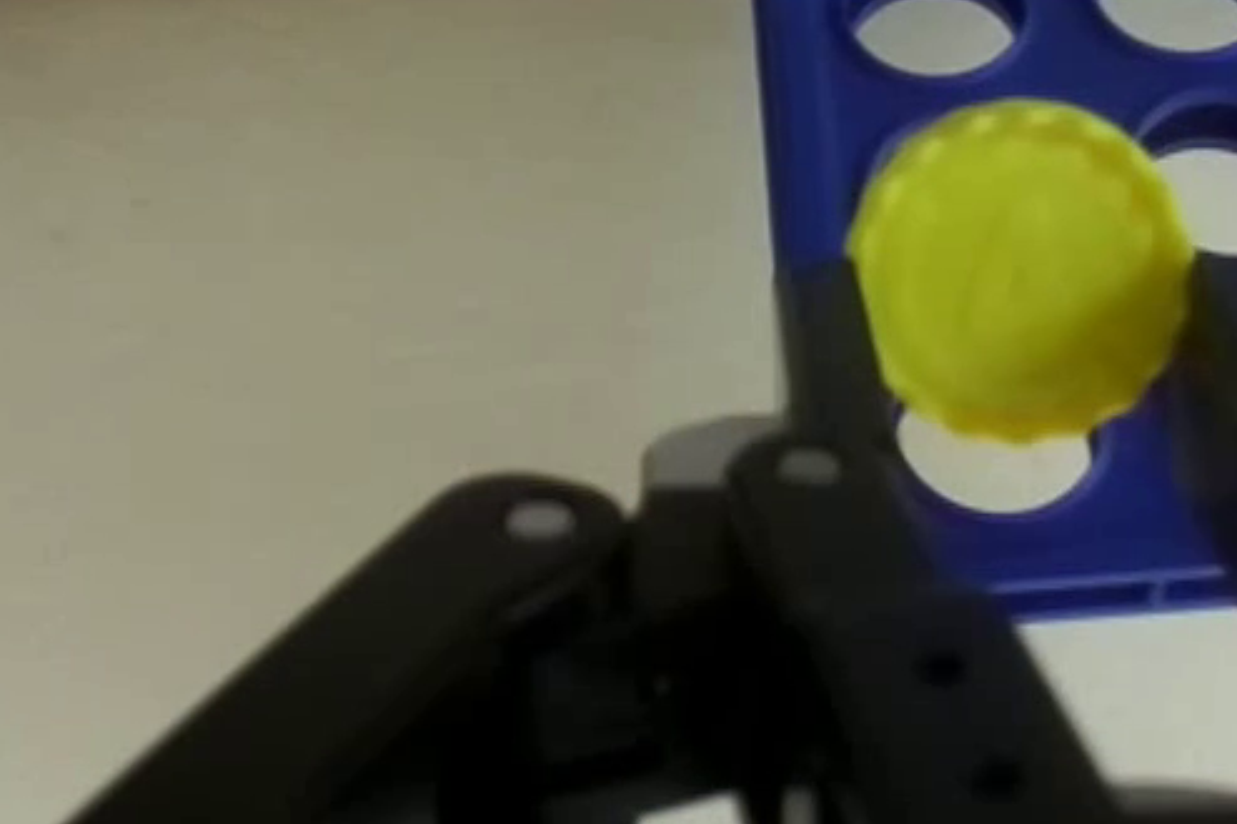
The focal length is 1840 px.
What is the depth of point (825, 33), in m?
0.26
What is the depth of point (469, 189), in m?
0.48
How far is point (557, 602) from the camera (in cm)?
11.1
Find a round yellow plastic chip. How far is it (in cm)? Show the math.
Location: (1020, 246)
Edge pixels: (980, 107), (1073, 435)
Size in the image = sqrt((1073 - 980)^2 + (435 - 107)^2) = 341 px
True size ≈ 3.2 cm
Depth = focal length * true size / size in the image = 1840 * 3.2 / 341 = 17.3 cm
